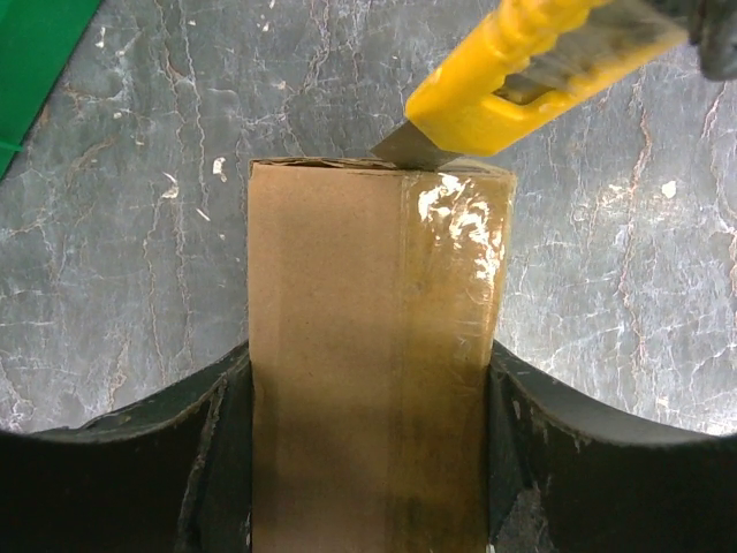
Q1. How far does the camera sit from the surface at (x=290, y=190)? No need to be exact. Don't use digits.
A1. One hundred five millimetres.

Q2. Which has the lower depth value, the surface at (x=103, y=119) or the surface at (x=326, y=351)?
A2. The surface at (x=326, y=351).

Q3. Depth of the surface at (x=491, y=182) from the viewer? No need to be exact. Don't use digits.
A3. One hundred two millimetres.

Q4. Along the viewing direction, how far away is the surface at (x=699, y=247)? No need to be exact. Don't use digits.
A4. Two hundred three millimetres.

